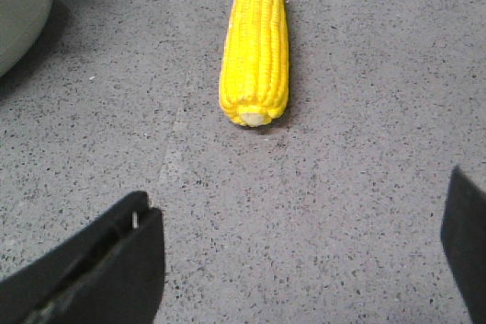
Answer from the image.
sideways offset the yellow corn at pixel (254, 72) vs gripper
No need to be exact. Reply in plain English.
It's 31 millimetres left.
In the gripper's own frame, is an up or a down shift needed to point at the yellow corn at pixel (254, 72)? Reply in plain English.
Go down.
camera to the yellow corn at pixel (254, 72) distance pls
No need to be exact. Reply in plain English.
I'd say 321 millimetres.
